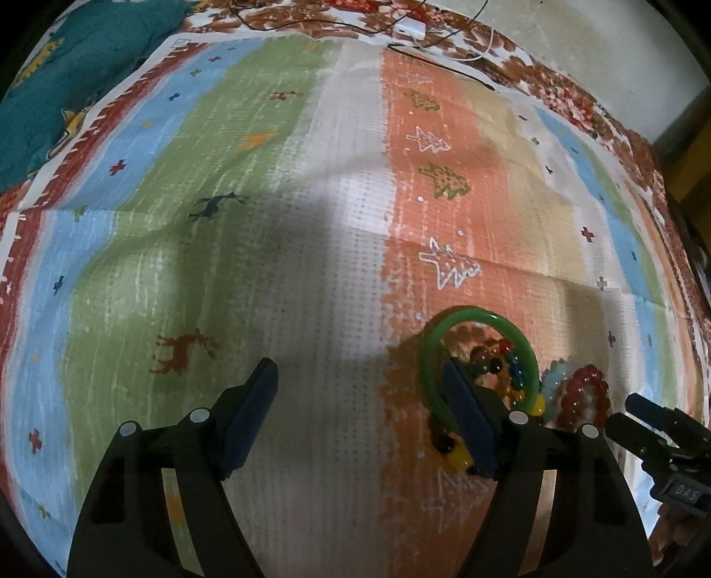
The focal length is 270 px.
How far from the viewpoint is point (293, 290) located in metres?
0.135

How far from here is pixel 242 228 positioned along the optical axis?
0.440 ft

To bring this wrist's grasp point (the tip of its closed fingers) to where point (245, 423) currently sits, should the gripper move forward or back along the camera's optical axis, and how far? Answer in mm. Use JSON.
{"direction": "back", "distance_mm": 58}

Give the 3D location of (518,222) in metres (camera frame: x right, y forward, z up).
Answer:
(0.132, 0.195, 0.059)

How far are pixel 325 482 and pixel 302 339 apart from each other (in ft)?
0.228

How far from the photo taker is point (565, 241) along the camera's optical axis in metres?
0.204

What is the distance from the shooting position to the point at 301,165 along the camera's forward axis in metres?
0.165

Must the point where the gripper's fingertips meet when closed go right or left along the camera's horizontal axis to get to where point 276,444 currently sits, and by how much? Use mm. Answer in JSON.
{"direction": "left", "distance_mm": 37}

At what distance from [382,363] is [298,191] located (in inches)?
4.20

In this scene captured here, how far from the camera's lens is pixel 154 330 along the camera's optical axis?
10.9 centimetres

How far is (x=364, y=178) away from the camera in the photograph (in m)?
0.162

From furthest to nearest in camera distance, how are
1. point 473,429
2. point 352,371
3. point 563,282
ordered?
point 563,282
point 352,371
point 473,429

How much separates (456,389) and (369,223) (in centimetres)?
10.5

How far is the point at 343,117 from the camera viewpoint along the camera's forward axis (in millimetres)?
202

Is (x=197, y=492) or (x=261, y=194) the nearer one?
(x=197, y=492)

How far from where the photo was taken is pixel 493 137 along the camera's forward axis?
0.824ft

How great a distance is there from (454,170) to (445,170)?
0.012 metres

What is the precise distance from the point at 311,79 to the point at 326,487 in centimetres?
34.3

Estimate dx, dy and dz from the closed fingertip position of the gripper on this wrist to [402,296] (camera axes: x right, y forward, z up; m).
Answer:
(0.023, 0.016, 0.033)

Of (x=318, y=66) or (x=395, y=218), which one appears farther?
(x=318, y=66)

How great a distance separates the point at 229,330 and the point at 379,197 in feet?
0.376

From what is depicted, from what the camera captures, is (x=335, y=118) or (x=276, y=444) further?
(x=335, y=118)

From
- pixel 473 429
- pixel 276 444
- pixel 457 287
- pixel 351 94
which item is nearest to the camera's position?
pixel 473 429

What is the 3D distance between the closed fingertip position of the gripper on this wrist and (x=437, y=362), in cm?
4.0

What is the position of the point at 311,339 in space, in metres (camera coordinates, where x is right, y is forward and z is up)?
(-0.023, 0.128, -0.022)

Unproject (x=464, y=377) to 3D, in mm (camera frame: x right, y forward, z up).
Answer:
(38, 92, -31)

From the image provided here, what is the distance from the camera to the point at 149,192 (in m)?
0.139
